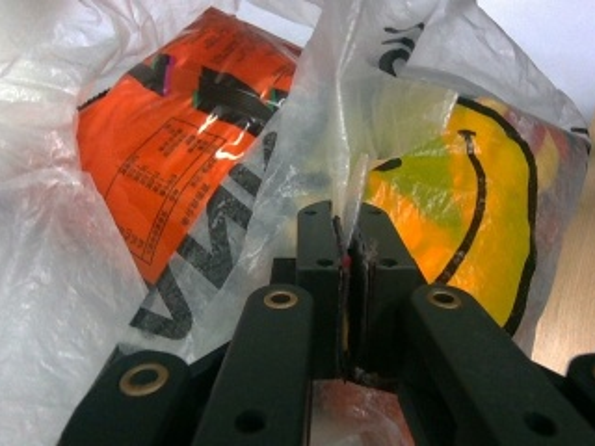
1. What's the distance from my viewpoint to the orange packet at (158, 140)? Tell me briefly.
Roughly 14.2 centimetres.
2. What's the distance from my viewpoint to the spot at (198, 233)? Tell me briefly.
Roughly 12.9 centimetres.
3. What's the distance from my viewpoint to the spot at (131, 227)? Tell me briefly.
Roughly 13.9 centimetres.
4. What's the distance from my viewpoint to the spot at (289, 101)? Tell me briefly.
Roughly 12.8 centimetres.
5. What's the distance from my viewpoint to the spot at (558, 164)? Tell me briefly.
Roughly 15.3 centimetres.
